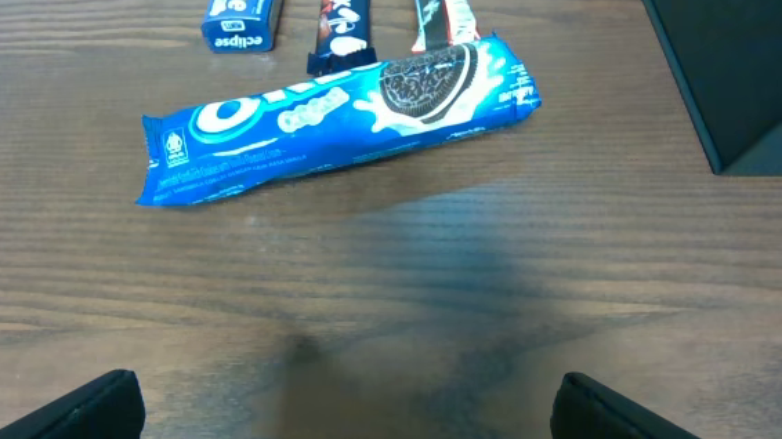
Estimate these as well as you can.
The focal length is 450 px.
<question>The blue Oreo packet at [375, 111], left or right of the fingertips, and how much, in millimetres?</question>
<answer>Estimate: 14 mm right.</answer>
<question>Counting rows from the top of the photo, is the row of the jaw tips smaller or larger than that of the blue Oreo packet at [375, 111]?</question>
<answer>The row number is larger for the jaw tips.</answer>
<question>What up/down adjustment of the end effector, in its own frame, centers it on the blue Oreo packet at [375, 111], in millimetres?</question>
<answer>The gripper should go 36 mm up.</answer>
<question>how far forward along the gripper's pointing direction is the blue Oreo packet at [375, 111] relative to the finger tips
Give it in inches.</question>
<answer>5.0 in forward.</answer>
